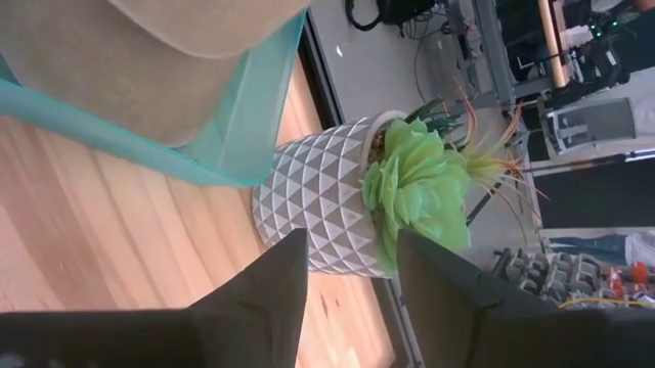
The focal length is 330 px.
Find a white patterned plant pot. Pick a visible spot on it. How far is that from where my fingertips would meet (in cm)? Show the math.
Where the fingertips would meet: at (357, 242), depth ≈ 10.9 cm
White patterned plant pot: at (308, 198), depth ≈ 24.1 cm
Forward = object depth - fingertip depth = 24.1 - 10.9 = 13.2 cm
Right of the fingertips ≈ -2.3 cm
Down from the fingertips ≈ -0.9 cm
Total distance = √(forward² + right² + down²) = √(13.2² + (-2.3)² + (-0.9)²) = 13.4 cm
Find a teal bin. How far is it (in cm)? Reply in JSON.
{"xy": [226, 158], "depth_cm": 27.9}
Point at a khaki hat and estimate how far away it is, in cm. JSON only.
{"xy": [83, 54], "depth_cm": 17.0}
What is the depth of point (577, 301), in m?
2.36
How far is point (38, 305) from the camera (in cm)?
18.7
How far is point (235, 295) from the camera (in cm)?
6.2
